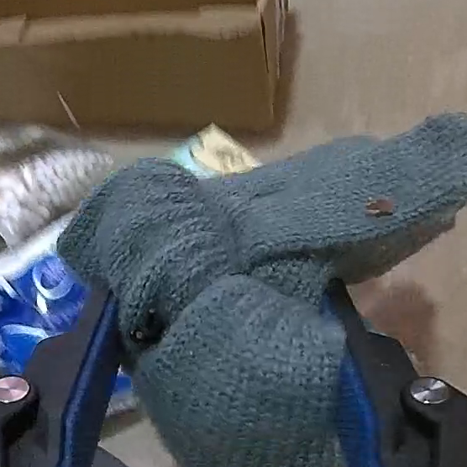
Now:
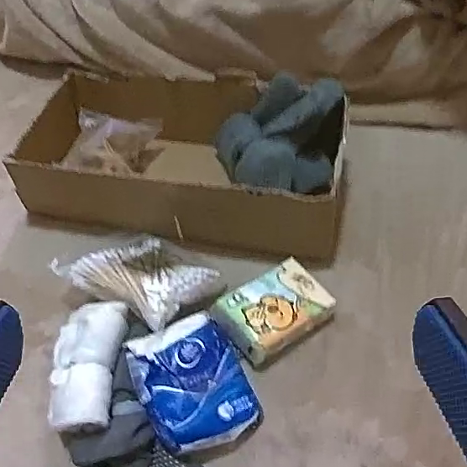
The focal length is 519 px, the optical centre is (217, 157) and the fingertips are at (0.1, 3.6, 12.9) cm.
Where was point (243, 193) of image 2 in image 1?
[137, 38]
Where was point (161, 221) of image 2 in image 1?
[46, 103]
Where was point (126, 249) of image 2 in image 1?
out of view
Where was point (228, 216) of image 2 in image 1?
[125, 78]
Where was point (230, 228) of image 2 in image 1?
[131, 96]
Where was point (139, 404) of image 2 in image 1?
out of view
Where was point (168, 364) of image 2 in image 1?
[27, 294]
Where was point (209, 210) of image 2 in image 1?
[101, 74]
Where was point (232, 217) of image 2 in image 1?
[130, 79]
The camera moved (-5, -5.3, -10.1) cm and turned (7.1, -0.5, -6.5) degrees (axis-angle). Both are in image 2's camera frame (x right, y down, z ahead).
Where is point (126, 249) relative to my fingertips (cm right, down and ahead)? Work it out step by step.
Match in image 1: out of view, so can't triangulate
Estimated depth: about 34.8 cm
Right of the camera: about -6.3 cm
Down from the camera: about 6.4 cm
Offset = (right, down, depth) - fingertips = (-6.3, 6.4, 34.8) - (0.1, 3.6, 12.9) = (-6.4, 2.8, 21.9) cm
Is that point where the fingertips would close? no
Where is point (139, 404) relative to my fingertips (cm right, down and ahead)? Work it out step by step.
Match in image 1: out of view, so can't triangulate
Estimated depth: about 27.0 cm
Right of the camera: about -4.5 cm
Down from the camera: about 14.1 cm
Offset = (right, down, depth) - fingertips = (-4.5, 14.1, 27.0) - (0.1, 3.6, 12.9) = (-4.6, 10.5, 14.1) cm
Is that point where the fingertips would close? no
